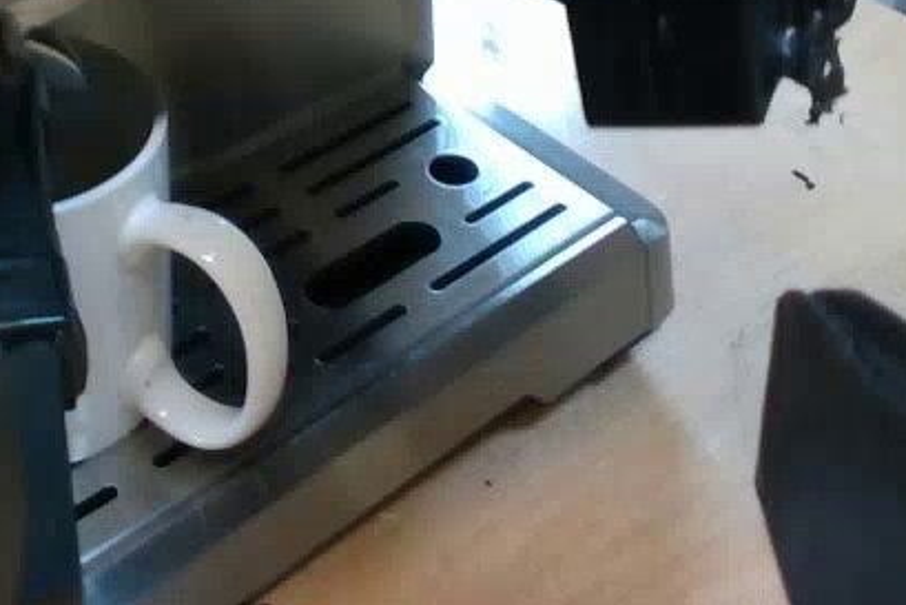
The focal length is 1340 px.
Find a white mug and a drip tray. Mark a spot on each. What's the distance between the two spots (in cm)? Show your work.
White mug: at (116, 218), depth ~ 33.2 cm
Drip tray: at (459, 264), depth ~ 44.8 cm
Gap in the image plane ~ 9.8 cm
Depth gap = 44.8 - 33.2 = 11.6 cm
Total distance = sqrt(gap in the image plane**2 + depth gap**2) = sqrt(9.8**2 + 11.6**2) = 15.2 cm
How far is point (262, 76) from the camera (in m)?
0.480
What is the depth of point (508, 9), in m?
0.687
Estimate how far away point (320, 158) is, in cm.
49.0
